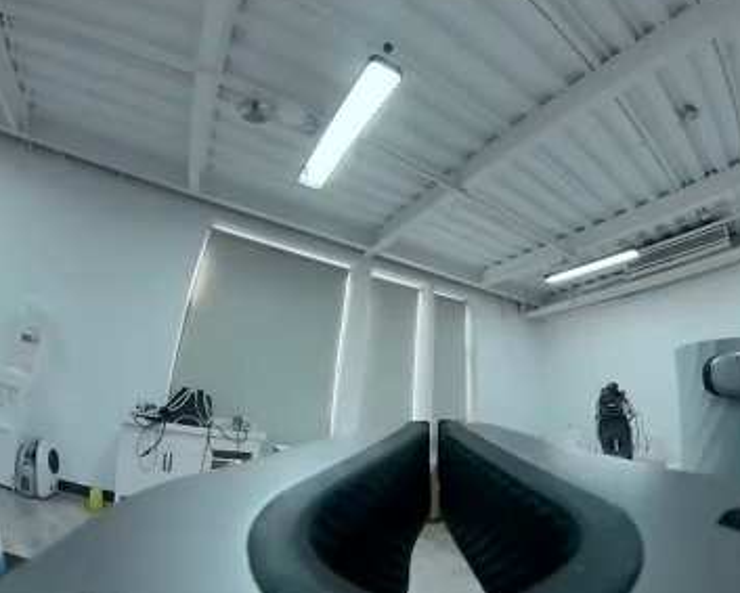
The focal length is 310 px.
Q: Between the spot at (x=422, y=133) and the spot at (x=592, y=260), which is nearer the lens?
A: The spot at (x=422, y=133)
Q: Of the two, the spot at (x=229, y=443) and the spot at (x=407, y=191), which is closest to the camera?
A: The spot at (x=229, y=443)
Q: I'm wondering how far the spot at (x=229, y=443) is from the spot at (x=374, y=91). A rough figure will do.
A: 3.0 metres
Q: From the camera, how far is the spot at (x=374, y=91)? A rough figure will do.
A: 1.7 metres
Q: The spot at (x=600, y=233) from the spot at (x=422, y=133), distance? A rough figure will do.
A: 2.7 metres
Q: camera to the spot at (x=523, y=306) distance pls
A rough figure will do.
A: 5.9 metres
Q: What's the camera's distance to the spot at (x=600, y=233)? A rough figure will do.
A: 3.4 metres
